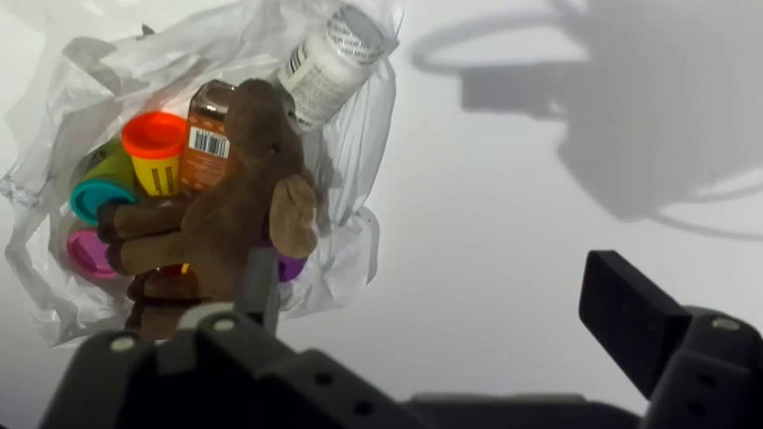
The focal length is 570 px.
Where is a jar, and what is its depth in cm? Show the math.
Position in the image: (206, 156)
Edges: (201, 190), (215, 80)
Apparent span = √((215 - 201)² + (190 - 80)²) = 111 px
Physical span ≈ 8.3 cm
Depth = focal length × physical span / apparent span = 570 × 8.3 / 111 = 42.6 cm
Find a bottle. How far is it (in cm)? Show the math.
Position in the image: (330, 70)
Edges: (294, 104), (373, 20)
Apparent span = √((373 - 294)² + (104 - 20)²) = 115 px
Physical span ≈ 7.9 cm
Depth = focal length × physical span / apparent span = 570 × 7.9 / 115 = 39.2 cm
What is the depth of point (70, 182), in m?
0.430
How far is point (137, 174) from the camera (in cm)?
43.8
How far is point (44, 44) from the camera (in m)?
0.444
